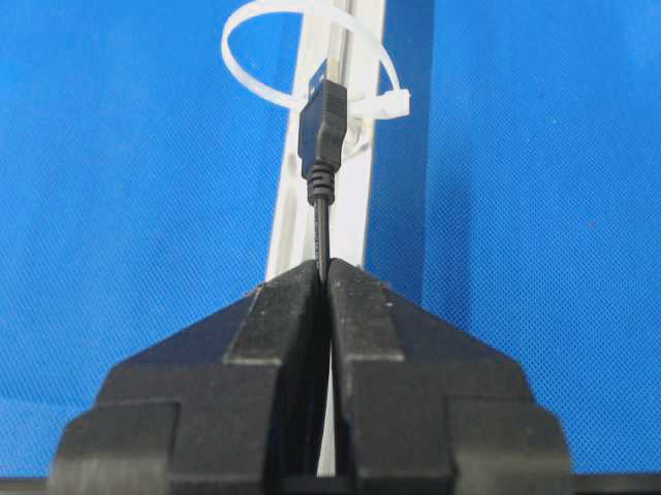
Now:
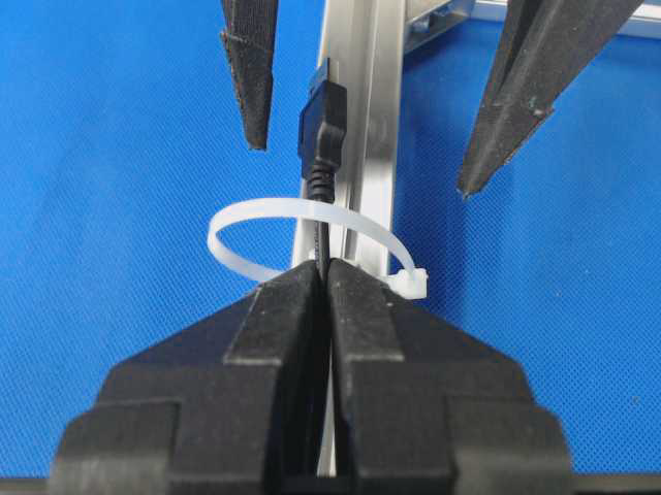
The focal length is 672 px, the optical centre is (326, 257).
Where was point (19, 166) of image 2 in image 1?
[51, 30]
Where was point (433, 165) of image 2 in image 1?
[421, 33]
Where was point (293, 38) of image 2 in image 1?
out of view
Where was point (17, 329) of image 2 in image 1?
[55, 161]
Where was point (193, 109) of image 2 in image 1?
out of view
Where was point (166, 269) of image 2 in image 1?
[184, 115]
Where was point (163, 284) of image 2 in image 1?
[182, 126]
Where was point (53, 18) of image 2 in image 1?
out of view
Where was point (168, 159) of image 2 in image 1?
[185, 25]
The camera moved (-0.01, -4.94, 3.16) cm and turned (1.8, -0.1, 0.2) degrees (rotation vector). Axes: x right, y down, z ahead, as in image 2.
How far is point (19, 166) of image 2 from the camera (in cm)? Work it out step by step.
Match in image 1: (51, 30)
Lens distortion: small
With the camera's turn undone = (51, 30) rotated by (-1.8, 0.1, -0.2) degrees = (54, 54)
Parallax in y = 54 − 166 = -112 px
Pixels from centre = 54 − 257 = -203 px
Depth = (focal length × move down − pixels from centre × move ahead) / parallax = (672 × (-4.94) − (-203) × 3.16) / (-112) = (-3319.68 − (-641.48)) / (-112) = -2678.2 / (-112) = 23.9 cm
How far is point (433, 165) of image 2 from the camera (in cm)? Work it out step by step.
Match in image 1: (421, 33)
Lens distortion: small
With the camera's turn undone = (421, 33) rotated by (-1.8, 0.1, -0.2) degrees = (421, 56)
Parallax in y = 56 − 165 = -109 px
Pixels from centre = 56 − 257 = -201 px
Depth = (focal length × move down − pixels from centre × move ahead) / parallax = (672 × (-4.94) − (-201) × 3.16) / (-109) = (-3319.68 − (-635.16)) / (-109) = -2684.52 / (-109) = 24.6 cm
